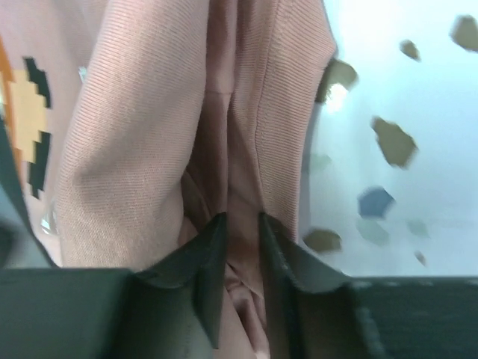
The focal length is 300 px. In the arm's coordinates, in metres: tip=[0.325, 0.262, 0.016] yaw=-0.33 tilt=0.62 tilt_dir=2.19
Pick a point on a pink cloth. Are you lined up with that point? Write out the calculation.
Pink cloth: at (181, 130)
Spot straight below the gripper: (242, 219)
Gap right in the picture ≈ -0.008 m
Gap up in the picture ≈ 0.055 m
Picture right, in the arm's axes = (cos(yaw), sin(yaw)) = (cos(-0.33), sin(-0.33)) = (0.946, -0.324)
Picture up, in the arm's axes = (-sin(yaw), cos(yaw)) = (0.324, 0.946)
Move = gap right * picture right + gap up * picture up = -0.008 * (0.946, -0.324) + 0.055 * (0.324, 0.946) = (0.010, 0.055) m
New position = tip + move = (0.325, 0.262) + (0.010, 0.055) = (0.335, 0.317) m
Distance to move = sqrt(0.010^2 + 0.055^2) = 0.056 m
Lined up (within 0.02 m)? 0.056 >= 0.02, so no
